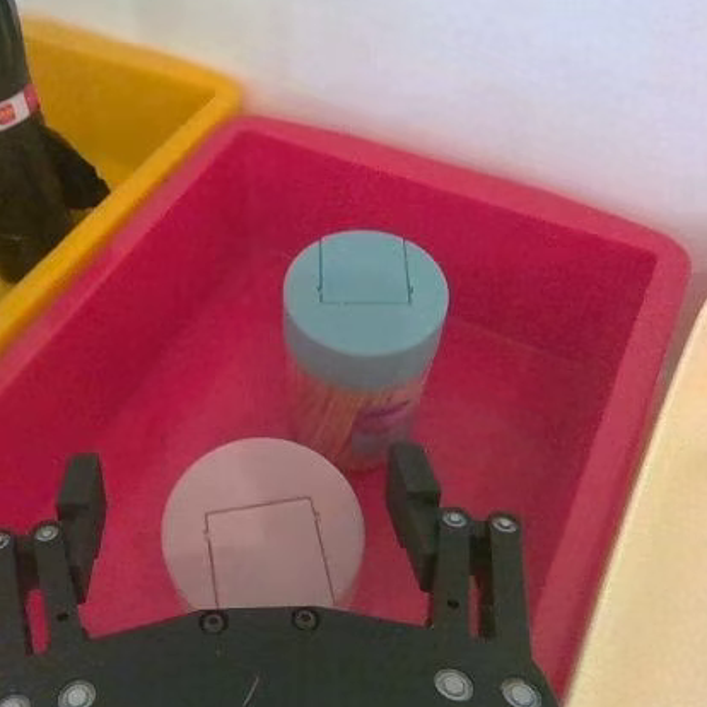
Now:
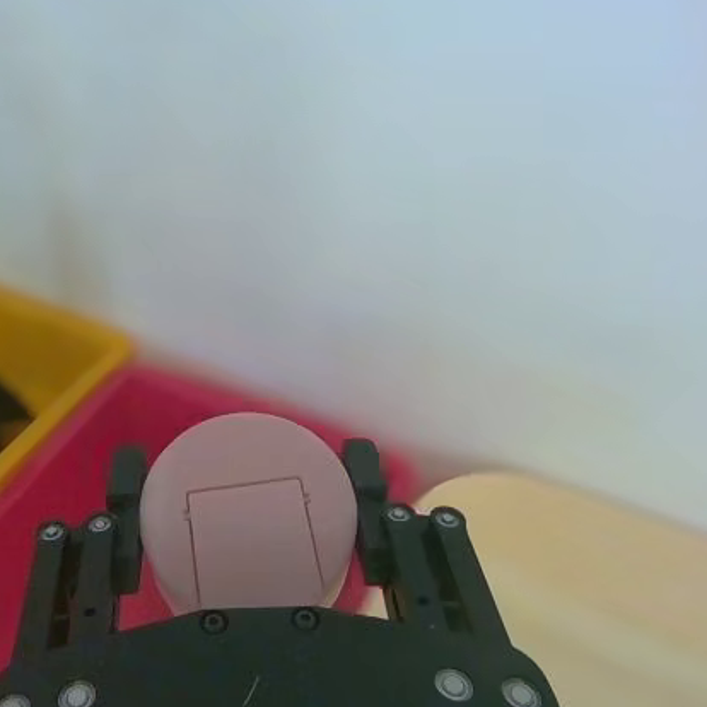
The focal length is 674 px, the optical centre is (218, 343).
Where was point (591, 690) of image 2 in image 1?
out of view
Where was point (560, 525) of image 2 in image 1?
out of view
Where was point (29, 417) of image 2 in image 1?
[105, 189]
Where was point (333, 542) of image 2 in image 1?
moved
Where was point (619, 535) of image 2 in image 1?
out of view
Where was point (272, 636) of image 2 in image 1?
on the gripper
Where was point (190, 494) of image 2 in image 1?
moved
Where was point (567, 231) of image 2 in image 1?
out of view
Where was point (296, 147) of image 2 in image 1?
out of view
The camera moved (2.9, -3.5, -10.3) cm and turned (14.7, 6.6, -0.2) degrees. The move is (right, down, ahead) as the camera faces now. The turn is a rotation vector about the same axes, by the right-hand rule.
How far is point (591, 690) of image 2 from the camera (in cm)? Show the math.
In image 1: out of view, so can't triangulate
Estimated depth ~ 31.7 cm
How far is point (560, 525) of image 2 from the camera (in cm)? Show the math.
In image 1: out of view, so can't triangulate
Estimated depth ~ 31.7 cm
